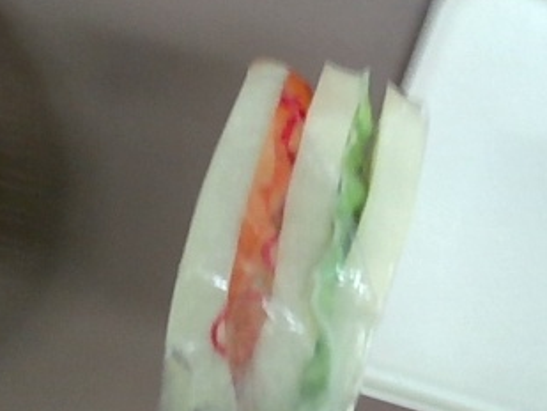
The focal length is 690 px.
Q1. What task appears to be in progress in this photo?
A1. A wrapped sandwich appears to be being handled next to a white tray.

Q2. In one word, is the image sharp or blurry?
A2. Blurry

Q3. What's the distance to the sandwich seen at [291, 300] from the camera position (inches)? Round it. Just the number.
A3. 6

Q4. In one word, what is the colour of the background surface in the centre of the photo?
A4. Grey

